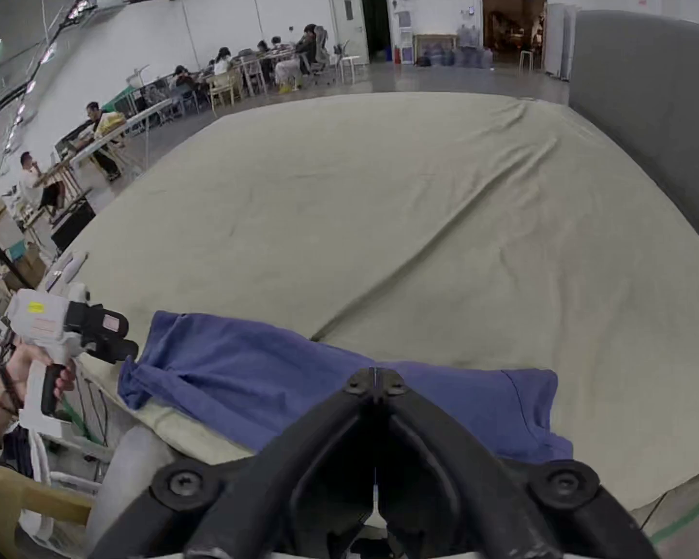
* **farther item, the spot at 216,109 vs the spot at 360,245:** The spot at 216,109
* **depth of the spot at 433,278:** 36.8 cm
* **foreground pick, the spot at 195,190 vs the spot at 277,48:** The spot at 195,190
* **the spot at 195,190–the spot at 491,20 distance:** 788.1 cm
* **estimated depth of the spot at 528,209:** 42.6 cm
* **depth reading for the spot at 491,20:** 399.2 cm
